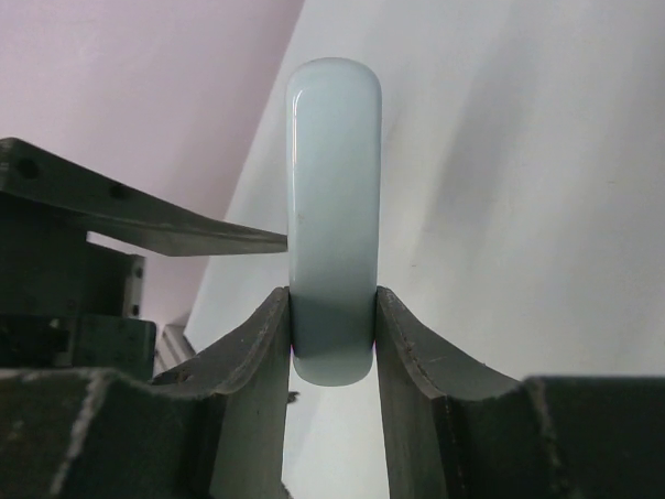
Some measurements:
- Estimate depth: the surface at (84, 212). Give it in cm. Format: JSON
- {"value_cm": 16.3}
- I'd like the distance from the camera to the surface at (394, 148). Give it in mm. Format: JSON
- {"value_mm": 353}
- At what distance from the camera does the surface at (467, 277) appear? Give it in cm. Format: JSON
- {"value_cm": 27.3}
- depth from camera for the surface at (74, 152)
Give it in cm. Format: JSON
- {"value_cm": 47.4}
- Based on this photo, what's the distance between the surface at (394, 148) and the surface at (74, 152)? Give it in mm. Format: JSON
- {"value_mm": 364}
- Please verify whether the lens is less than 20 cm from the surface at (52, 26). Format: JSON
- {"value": false}
